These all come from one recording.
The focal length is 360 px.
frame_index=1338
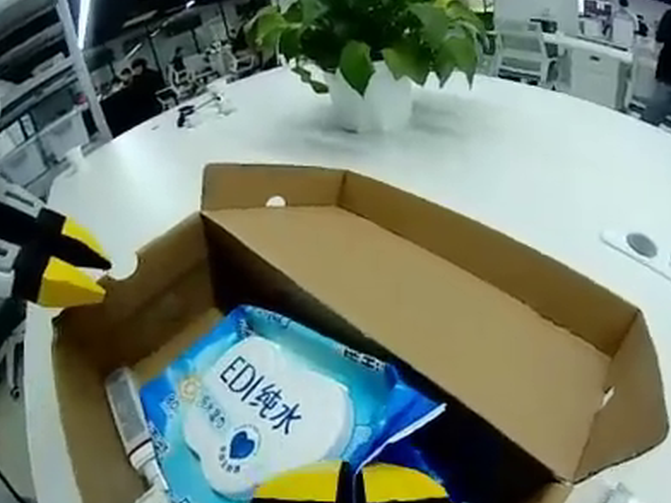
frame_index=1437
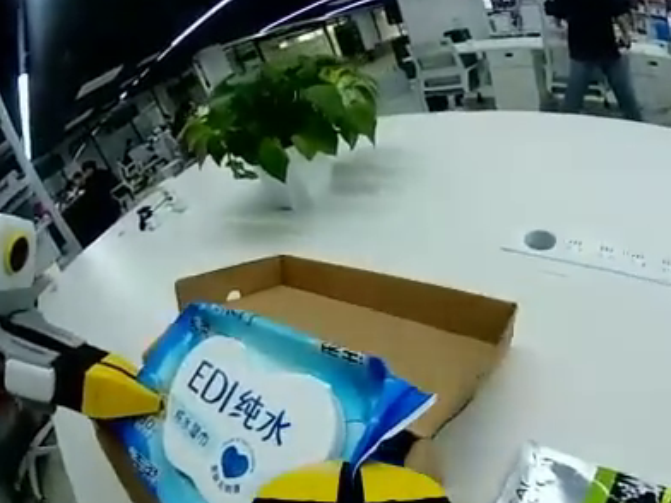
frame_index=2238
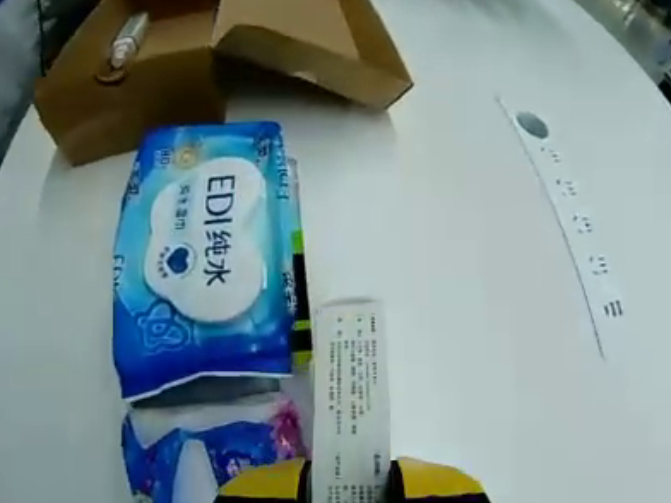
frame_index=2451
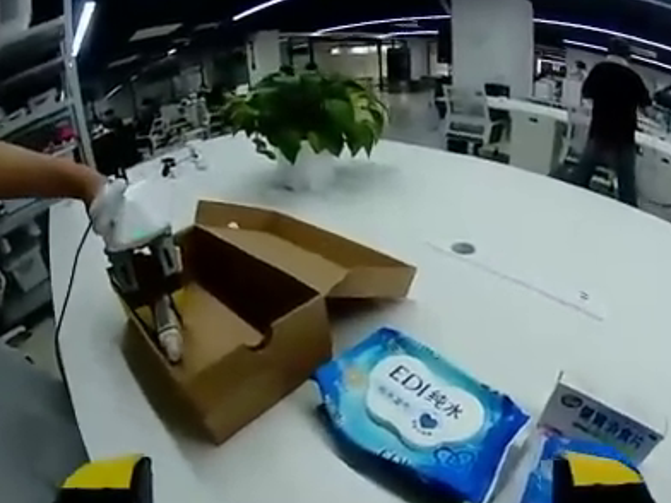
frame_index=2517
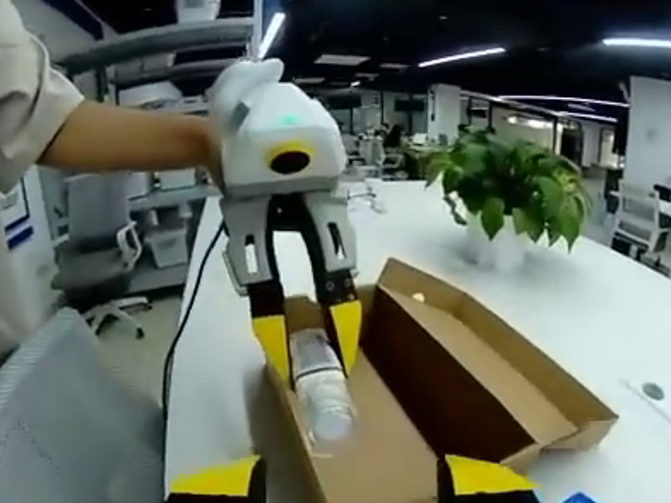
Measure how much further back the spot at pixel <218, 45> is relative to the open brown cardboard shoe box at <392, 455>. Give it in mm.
2036 mm
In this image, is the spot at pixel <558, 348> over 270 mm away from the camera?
Yes
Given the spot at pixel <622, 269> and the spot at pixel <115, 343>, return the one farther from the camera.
The spot at pixel <115, 343>
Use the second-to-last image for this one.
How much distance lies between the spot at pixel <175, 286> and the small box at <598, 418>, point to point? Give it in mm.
484 mm
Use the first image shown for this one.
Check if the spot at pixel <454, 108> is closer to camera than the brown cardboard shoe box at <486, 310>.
No
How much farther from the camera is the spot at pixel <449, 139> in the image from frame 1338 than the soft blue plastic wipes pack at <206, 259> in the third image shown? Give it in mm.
332 mm
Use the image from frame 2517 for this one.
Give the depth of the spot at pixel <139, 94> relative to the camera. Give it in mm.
3338 mm
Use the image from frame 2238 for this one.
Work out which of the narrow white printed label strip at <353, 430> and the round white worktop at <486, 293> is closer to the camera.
The narrow white printed label strip
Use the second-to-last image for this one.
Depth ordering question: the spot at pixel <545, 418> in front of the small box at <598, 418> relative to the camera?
No
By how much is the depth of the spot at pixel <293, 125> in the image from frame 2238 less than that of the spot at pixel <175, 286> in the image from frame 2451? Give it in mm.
131 mm
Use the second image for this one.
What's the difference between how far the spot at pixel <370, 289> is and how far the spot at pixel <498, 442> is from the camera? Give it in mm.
148 mm
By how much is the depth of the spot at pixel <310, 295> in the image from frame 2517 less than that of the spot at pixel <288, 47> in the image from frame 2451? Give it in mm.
5232 mm
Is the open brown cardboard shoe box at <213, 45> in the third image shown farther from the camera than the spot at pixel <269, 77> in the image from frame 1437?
No
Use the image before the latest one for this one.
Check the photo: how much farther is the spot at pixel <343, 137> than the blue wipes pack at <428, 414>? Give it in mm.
539 mm
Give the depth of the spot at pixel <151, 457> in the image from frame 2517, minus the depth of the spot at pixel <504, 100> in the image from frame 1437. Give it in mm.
-2272 mm
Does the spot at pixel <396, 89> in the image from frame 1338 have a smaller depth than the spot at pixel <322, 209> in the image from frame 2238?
No
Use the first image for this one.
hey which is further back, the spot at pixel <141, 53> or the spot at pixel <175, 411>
The spot at pixel <141, 53>
